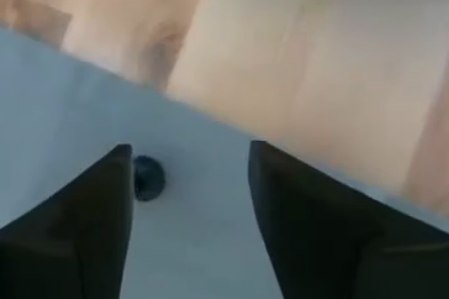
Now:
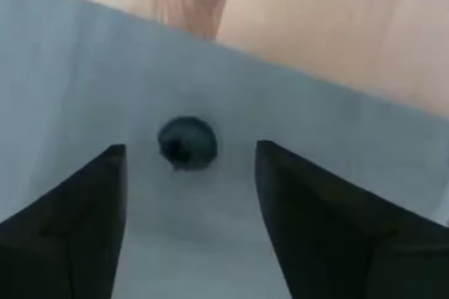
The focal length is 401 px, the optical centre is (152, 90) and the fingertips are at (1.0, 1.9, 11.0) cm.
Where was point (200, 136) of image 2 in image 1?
[155, 172]
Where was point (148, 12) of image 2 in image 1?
[116, 76]
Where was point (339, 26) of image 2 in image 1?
[260, 97]
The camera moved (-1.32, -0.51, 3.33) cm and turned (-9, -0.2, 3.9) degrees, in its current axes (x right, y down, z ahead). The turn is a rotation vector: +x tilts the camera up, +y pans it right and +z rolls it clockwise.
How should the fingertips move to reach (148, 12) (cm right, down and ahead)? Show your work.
Same point in image 1: (116, 76)
Lens distortion: small
Corrected for the turn = (116, 76) rotated by (9, 0.2, -3.9) degrees = (114, 15)
Parallax in x = 114 - 148 = -34 px
Pixels from centre = 114 - 152 = -38 px
Depth = (focal length * move right - pixels from centre * move ahead) / parallax = (401 * (-1.32) - (-38) * 3.33) / (-34) = (-529.32 - (-126.54)) / (-34) = -402.78 / (-34) = 11.8 cm
Right of the camera = (x - centre x) * depth / focal length = (148 - 152) * 11.8 / 401 = -0.1 cm
Down from the camera = (y - centre y) * depth / focal length = (12 - 90) * 11.8 / 401 = -2.3 cm
From the fingertips = (right, down, depth) - fingertips = (-0.1, -2.3, 11.8) - (1.0, 1.9, 11.0) = (-1.1, -4.2, 0.8) cm
Is that point where the fingertips would close? no
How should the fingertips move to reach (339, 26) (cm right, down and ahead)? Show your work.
Same point in image 1: (260, 97)
Lens distortion: small
Corrected for the turn = (260, 97) rotated by (9, 0.2, -3.9) degrees = (261, 26)
Parallax in x = 261 - 339 = -78 px
Pixels from centre = 261 - 152 = 109 px
Depth = (focal length * move right - pixels from centre * move ahead) / parallax = (401 * (-1.32) - 109 * 3.33) / (-78) = (-529.32 - 362.97) / (-78) = -892.29 / (-78) = 11.4 cm
Right of the camera = (x - centre x) * depth / focal length = (339 - 152) * 11.4 / 401 = 5.3 cm
Down from the camera = (y - centre y) * depth / focal length = (26 - 90) * 11.4 / 401 = -1.8 cm
From the fingertips = (right, down, depth) - fingertips = (5.3, -1.8, 11.4) - (1.0, 1.9, 11.0) = (4.3, -3.7, 0.4) cm
Is that point where the fingertips would close? no
